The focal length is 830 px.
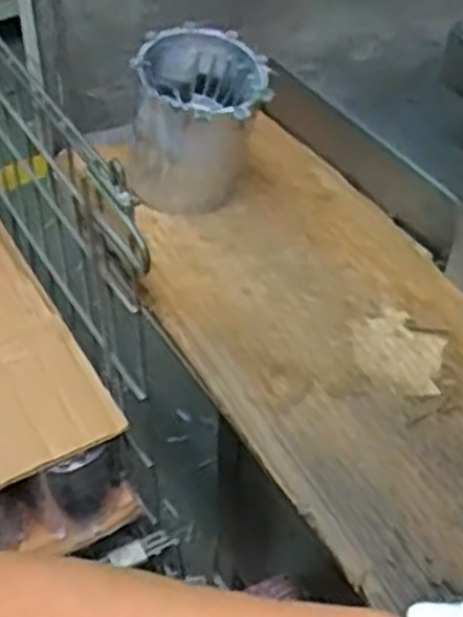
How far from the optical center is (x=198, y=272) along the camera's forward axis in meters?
0.606

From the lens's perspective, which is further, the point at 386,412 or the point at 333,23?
the point at 333,23

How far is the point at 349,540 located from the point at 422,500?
0.053 m

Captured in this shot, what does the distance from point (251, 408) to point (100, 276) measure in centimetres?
18.1

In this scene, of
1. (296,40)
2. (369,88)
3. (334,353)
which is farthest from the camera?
(296,40)

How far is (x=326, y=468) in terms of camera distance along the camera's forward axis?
1.635 feet

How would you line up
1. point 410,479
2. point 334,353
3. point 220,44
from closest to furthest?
point 410,479, point 334,353, point 220,44

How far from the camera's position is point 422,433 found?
0.514 meters

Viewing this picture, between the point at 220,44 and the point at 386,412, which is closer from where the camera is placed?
the point at 386,412

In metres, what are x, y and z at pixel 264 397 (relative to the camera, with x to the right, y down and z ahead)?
(0.021, 0.057, 0.529)

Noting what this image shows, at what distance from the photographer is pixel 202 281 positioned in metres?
0.601

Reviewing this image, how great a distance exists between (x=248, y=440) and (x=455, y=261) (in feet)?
0.660

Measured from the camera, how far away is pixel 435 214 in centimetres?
61.9

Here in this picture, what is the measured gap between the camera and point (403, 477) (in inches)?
19.55

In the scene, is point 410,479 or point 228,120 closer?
point 410,479

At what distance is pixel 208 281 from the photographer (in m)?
0.601

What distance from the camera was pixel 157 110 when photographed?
58.4cm

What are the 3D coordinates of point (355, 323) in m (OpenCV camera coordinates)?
(0.086, 0.010, 0.576)

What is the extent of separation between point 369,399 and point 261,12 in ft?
1.362

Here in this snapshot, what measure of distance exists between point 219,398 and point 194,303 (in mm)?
79

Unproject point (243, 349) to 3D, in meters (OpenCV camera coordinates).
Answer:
(0.008, 0.027, 0.556)

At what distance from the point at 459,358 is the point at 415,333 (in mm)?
35

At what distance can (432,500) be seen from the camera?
488mm
